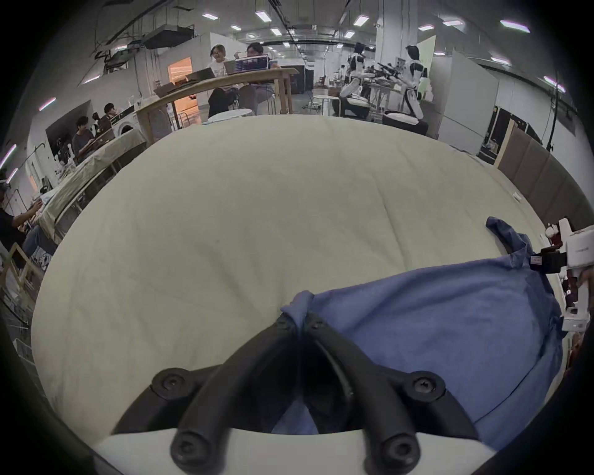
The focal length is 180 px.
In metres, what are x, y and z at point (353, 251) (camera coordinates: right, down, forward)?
(0.060, 0.014, 0.185)

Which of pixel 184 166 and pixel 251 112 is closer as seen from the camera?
pixel 184 166

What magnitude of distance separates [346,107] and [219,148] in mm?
3162

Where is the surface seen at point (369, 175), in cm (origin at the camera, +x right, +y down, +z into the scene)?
(13.2, -11.5, 29.3)

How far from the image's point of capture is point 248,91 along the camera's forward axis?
1.559 meters

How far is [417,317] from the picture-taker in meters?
0.124

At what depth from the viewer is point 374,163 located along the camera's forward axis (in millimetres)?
327

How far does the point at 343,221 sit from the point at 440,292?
0.453 feet

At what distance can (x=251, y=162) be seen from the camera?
1.067ft

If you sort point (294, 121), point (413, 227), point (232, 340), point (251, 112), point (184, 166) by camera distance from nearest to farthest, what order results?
point (232, 340) < point (413, 227) < point (184, 166) < point (294, 121) < point (251, 112)

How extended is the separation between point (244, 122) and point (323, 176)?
528 mm

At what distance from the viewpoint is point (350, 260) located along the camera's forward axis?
0.583ft

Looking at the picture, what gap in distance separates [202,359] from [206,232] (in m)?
0.147

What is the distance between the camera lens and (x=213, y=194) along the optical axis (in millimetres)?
256

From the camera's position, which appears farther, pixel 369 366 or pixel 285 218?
pixel 285 218

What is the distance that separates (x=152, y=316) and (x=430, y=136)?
3634 millimetres

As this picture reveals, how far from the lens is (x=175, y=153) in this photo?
421mm

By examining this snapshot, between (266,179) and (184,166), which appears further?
(184,166)

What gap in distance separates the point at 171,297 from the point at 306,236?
164 mm

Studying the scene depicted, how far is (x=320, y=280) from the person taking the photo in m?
0.164

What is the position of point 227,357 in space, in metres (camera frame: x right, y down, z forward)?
(-0.058, 0.098, 0.116)

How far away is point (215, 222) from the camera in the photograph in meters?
0.215

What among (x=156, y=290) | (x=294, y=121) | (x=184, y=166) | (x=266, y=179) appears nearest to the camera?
(x=156, y=290)
